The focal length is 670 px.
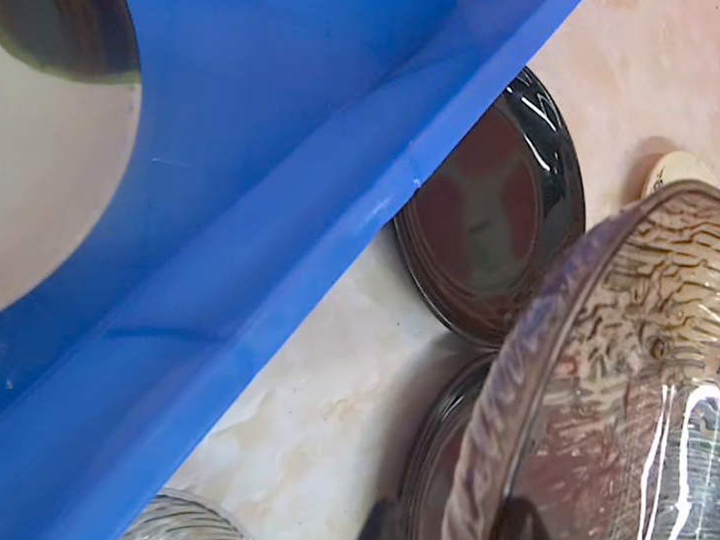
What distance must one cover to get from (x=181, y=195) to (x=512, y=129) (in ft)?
0.612

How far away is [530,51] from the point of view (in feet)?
0.794

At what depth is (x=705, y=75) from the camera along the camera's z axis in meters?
0.541

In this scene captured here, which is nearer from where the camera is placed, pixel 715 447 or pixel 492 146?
pixel 715 447

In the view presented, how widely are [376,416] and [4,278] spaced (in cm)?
16.1

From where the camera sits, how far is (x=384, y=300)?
31.8 cm

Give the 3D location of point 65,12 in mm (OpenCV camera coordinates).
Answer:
(-95, -80, 224)

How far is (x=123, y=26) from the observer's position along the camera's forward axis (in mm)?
227

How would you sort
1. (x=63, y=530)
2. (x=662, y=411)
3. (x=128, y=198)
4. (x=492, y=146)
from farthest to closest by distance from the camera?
1. (x=492, y=146)
2. (x=128, y=198)
3. (x=662, y=411)
4. (x=63, y=530)

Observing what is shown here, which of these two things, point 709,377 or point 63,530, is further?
point 709,377

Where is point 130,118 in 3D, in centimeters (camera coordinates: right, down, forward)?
(-7.4, -4.8, 22.7)

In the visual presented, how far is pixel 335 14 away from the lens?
0.303 meters

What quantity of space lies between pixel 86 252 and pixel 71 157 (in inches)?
1.25

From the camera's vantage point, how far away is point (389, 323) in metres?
0.319

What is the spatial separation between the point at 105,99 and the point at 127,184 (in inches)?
1.25

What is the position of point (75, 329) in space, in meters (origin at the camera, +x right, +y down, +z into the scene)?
(-0.090, 0.015, 0.238)

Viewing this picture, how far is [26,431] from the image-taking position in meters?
0.200

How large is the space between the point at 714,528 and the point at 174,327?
162 mm

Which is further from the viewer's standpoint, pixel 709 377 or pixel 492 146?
pixel 492 146

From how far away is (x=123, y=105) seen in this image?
0.227 m

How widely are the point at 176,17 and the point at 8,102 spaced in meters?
0.069

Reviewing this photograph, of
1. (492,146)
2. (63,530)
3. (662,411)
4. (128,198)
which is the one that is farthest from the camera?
(492,146)

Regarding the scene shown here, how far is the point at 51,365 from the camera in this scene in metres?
0.233
